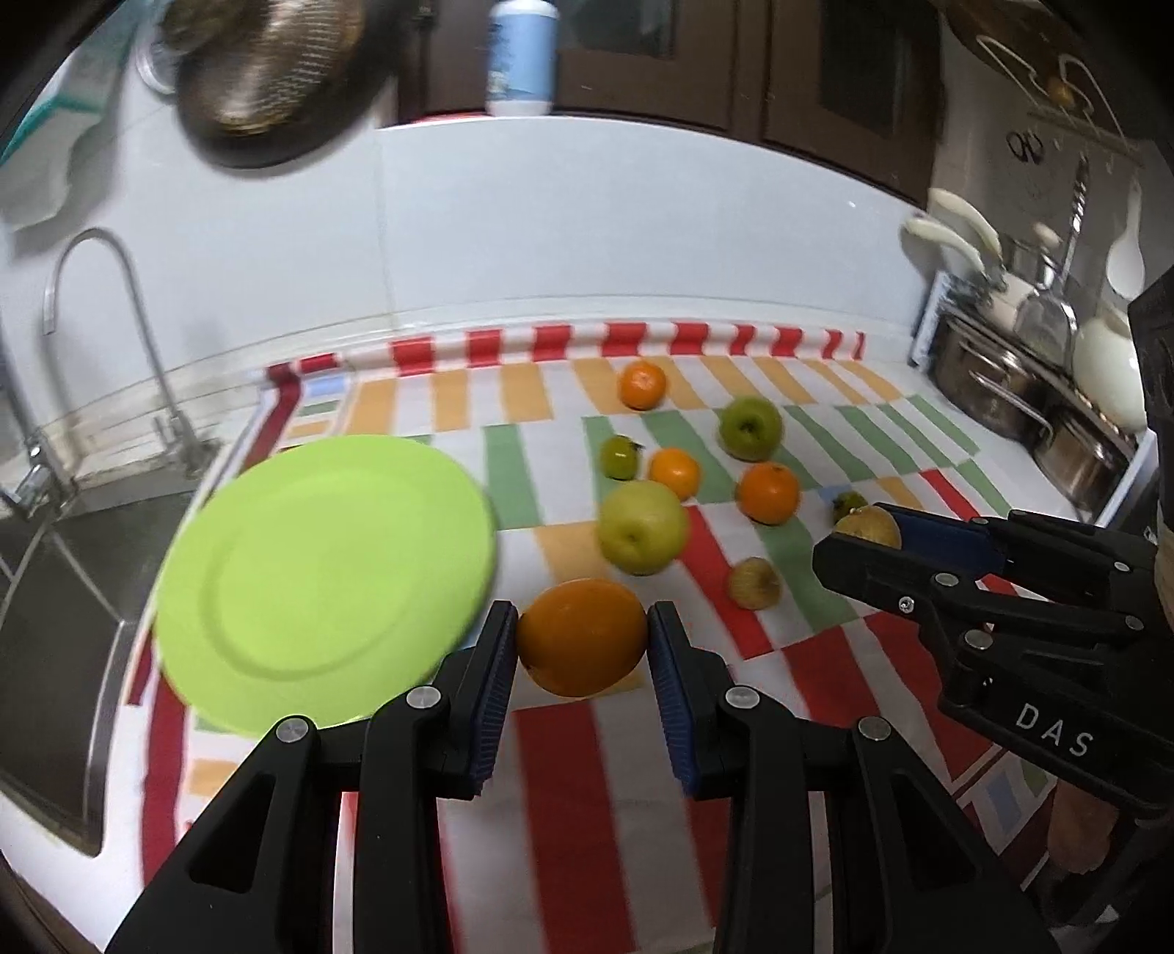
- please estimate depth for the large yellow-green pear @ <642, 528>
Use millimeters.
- Close to 220 mm.
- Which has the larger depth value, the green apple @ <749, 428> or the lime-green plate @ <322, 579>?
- It's the green apple.
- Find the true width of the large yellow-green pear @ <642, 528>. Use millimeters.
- 48 mm
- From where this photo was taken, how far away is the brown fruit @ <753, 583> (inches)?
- It's 8.5 in away.
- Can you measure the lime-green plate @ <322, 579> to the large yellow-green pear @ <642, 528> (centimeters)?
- Close to 17.8 cm.
